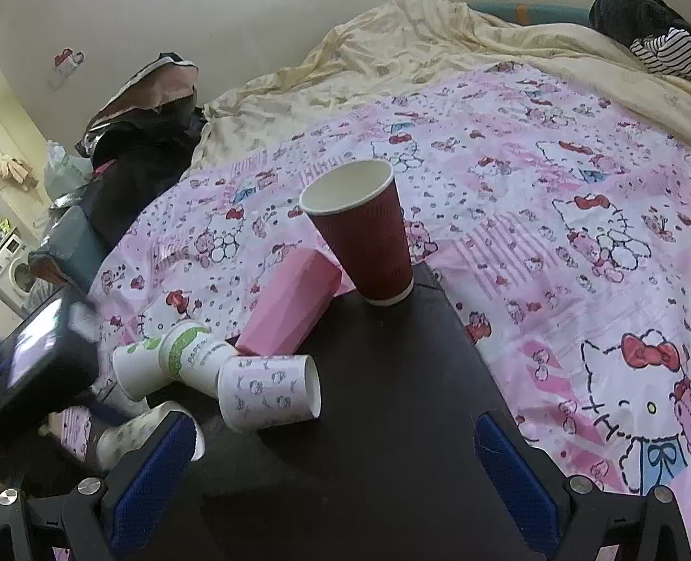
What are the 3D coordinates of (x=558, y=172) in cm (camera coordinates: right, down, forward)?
(28.8, -15.4, 38.1)

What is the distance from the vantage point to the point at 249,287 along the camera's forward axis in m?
0.45

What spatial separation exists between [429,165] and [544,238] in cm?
23.3

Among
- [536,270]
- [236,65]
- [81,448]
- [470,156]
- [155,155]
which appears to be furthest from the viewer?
[236,65]

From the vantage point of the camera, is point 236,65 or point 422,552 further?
point 236,65

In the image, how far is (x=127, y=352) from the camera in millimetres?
328

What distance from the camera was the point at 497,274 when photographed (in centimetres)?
31.0

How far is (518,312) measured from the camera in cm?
27.4

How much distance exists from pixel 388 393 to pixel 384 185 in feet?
0.56

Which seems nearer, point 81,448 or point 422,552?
point 422,552

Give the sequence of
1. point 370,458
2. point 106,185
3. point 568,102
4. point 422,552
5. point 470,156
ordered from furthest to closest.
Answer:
point 106,185
point 568,102
point 470,156
point 370,458
point 422,552

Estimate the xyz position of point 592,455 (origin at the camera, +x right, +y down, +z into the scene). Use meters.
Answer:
(0.172, 0.114, 0.164)

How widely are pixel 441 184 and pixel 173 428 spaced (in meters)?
0.44

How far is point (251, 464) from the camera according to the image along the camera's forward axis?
0.26m

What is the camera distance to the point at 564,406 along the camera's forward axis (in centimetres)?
20.1

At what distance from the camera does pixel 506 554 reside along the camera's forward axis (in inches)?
5.80

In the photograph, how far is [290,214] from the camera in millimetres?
541

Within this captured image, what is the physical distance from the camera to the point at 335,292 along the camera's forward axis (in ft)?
1.18

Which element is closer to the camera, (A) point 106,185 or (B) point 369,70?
(A) point 106,185

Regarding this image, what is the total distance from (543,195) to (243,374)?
387mm

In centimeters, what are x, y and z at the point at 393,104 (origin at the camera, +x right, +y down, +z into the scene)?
(12.1, -44.4, 76.7)

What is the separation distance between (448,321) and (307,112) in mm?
883

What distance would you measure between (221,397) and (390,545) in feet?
0.56
